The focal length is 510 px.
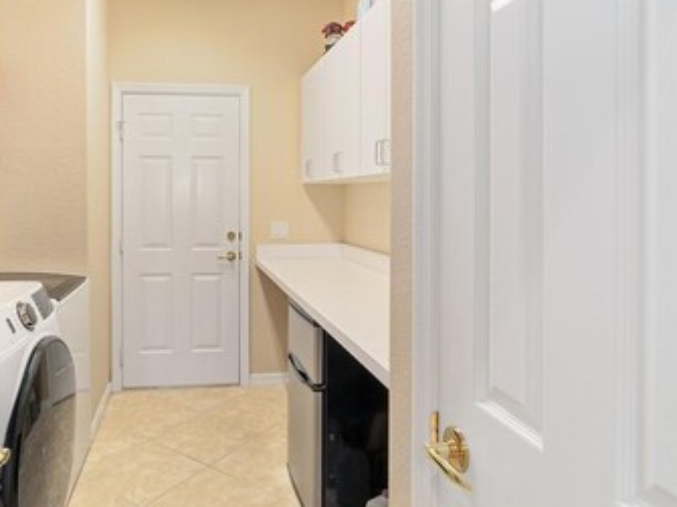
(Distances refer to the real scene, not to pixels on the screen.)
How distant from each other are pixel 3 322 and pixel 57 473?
56 cm

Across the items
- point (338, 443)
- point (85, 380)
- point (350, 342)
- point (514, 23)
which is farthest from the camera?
point (85, 380)

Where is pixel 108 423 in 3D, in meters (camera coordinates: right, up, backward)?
(-1.37, -0.99, -2.90)

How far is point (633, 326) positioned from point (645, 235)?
0.30 feet

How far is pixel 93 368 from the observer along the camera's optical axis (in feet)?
8.95

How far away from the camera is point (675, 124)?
0.51 m

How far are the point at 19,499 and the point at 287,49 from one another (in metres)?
3.12

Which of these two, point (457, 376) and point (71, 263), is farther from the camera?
point (71, 263)

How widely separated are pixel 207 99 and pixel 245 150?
448mm

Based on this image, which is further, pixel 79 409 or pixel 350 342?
pixel 79 409

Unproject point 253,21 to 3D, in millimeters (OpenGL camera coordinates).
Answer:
(-612, 1656, -3376)

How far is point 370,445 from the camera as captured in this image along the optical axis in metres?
2.11

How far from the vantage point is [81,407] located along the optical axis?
2.35m

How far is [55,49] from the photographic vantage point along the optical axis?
7.74 feet

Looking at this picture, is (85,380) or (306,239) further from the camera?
(306,239)

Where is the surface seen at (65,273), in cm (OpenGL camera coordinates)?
(-147, -11, -252)

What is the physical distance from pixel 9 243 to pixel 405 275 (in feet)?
7.69

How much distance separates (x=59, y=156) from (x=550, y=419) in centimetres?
259

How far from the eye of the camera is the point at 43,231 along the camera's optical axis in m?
2.48

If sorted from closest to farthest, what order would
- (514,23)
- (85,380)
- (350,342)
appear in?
1. (514,23)
2. (350,342)
3. (85,380)

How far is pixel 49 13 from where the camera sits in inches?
91.6

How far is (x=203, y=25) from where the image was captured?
10.7 ft

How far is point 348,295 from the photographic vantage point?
240 centimetres
